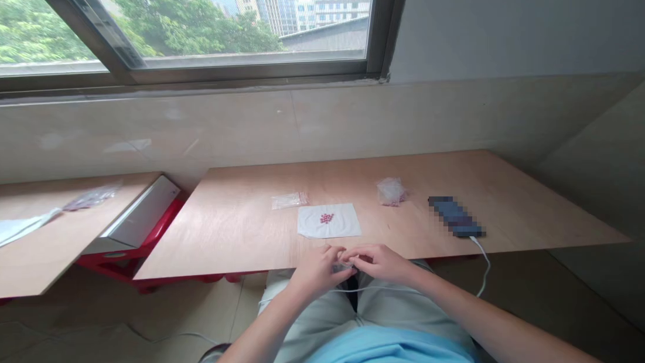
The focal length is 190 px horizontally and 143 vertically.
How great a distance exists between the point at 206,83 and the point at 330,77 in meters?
0.369

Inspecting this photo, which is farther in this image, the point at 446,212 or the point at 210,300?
the point at 210,300

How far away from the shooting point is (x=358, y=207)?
1.962 ft

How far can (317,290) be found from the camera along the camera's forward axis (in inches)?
13.66

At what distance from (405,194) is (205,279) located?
112.7cm

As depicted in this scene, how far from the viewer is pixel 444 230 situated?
0.521m

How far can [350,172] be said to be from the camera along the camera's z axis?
0.743 meters

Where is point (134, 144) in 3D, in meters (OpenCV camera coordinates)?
(-0.764, -0.202, 0.785)

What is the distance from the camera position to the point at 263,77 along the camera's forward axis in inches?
21.60

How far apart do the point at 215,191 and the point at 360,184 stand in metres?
0.523

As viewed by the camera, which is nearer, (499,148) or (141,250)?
(141,250)

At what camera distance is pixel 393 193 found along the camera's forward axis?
61.4cm

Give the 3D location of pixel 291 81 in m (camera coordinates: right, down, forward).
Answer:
(-0.093, -0.394, 0.551)

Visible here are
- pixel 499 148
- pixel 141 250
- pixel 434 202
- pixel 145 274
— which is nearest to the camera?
pixel 145 274

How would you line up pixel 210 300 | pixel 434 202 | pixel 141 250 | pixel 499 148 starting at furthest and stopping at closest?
pixel 210 300 → pixel 499 148 → pixel 141 250 → pixel 434 202

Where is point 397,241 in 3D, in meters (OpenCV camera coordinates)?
(0.195, 0.205, 0.500)

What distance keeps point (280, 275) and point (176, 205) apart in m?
0.666

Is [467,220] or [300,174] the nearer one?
[467,220]

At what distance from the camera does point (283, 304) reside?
1.085 ft

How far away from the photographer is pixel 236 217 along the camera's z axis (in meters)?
0.599

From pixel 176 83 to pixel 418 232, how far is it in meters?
0.890

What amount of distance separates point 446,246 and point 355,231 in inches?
8.94

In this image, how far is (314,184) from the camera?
0.697m
